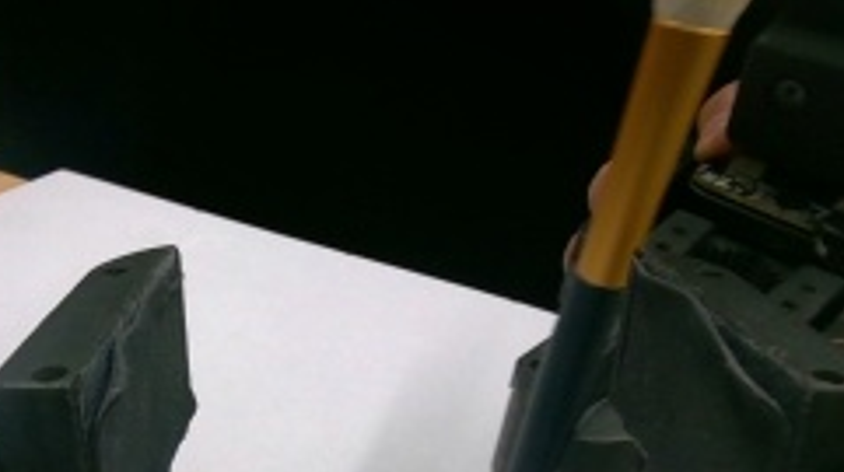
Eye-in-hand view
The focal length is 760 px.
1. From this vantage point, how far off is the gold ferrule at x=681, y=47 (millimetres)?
86
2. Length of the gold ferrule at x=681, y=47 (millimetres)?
32
